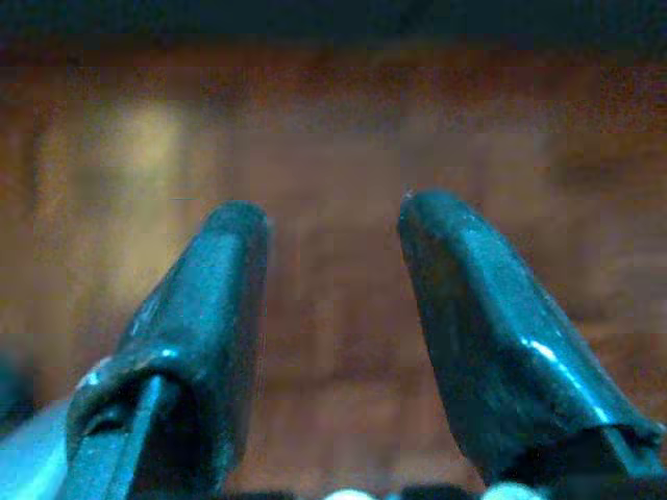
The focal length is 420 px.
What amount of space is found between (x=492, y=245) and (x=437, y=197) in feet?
0.07

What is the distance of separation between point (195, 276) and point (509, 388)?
0.156ft

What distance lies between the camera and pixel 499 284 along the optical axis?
6.0cm

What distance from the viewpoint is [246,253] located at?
0.235ft

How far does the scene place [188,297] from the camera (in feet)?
0.20

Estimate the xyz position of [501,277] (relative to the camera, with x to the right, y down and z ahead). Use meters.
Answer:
(0.025, 0.005, 0.061)

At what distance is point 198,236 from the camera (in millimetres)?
70

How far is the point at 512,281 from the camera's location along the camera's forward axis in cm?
6.1

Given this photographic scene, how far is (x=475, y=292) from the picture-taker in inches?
2.42

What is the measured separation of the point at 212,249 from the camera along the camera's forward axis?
6.8 centimetres

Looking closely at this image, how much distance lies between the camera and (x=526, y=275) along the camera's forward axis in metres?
0.06

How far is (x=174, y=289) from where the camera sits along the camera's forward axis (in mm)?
62

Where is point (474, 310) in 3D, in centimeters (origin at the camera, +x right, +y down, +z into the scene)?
(2.1, 0.9, 6.2)

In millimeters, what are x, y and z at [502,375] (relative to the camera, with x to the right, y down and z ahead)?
(24, 18, 57)
